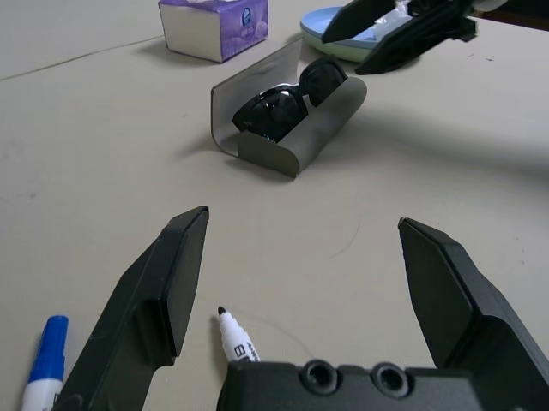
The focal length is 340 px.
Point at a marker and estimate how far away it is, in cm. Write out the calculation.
Pixel: (238, 348)
Edge pixels: (222, 342), (245, 330)
Size in pixels = √((245 - 222)² + (342 - 330)²) = 26 px
Actual size ≈ 1.2 cm
Depth = focal length × actual size / size in pixels = 340 × 1.2 / 26 = 15.7 cm
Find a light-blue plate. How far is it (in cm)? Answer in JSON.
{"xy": [353, 49], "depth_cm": 41.2}
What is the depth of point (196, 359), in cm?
16.2
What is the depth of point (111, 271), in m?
0.200
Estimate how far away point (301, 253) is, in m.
0.212
